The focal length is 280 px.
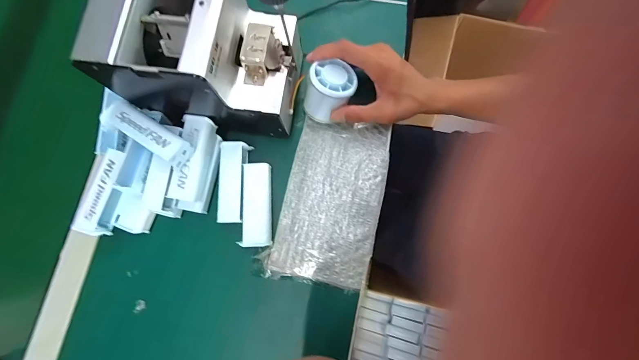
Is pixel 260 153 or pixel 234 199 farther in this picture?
pixel 260 153

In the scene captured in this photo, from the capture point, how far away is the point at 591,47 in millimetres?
764

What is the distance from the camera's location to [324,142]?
0.37 meters

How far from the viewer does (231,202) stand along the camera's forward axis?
0.34 m

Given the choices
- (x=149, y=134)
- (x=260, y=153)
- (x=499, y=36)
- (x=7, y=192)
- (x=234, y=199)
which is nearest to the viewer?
(x=149, y=134)

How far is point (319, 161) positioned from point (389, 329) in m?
0.77

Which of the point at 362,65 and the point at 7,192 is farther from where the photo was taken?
the point at 7,192

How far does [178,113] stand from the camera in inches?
13.84

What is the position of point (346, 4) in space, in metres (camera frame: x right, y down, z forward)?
(0.039, -0.258, 0.410)

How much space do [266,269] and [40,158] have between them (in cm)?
59.2

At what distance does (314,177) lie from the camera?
36.4 centimetres

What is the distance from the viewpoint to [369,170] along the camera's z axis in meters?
0.36

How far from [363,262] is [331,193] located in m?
0.09

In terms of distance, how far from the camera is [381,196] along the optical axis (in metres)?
0.35

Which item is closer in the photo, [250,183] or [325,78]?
[325,78]

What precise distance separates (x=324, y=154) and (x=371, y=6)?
9.34 inches

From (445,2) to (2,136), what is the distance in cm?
110.5

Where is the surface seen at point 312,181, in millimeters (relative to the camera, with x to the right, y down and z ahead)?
(-9, 2, 363)

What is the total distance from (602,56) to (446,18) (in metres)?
0.42

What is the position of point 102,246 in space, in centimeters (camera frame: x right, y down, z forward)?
(-28.3, 8.6, 36.2)

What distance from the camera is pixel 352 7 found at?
0.41m

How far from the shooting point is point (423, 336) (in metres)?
0.88

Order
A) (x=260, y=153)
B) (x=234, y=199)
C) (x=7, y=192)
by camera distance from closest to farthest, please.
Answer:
(x=234, y=199) → (x=260, y=153) → (x=7, y=192)
